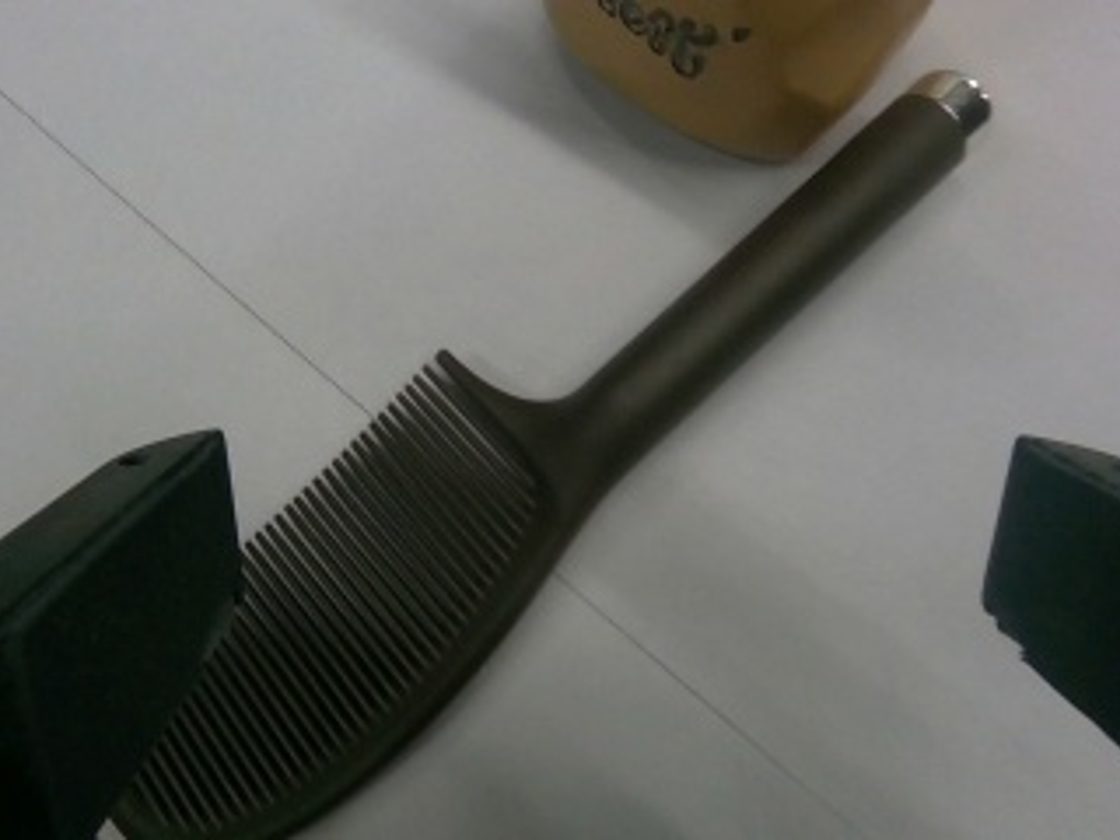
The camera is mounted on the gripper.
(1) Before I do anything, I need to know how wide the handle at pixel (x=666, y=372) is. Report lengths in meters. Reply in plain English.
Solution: The estimated width of the handle at pixel (x=666, y=372) is 0.017 m.
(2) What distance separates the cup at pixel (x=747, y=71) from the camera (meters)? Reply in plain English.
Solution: The cup at pixel (x=747, y=71) is at a depth of 0.140 m.
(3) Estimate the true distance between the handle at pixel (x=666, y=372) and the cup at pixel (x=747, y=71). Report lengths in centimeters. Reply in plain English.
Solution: The handle at pixel (x=666, y=372) and the cup at pixel (x=747, y=71) are 5.8 cm apart.
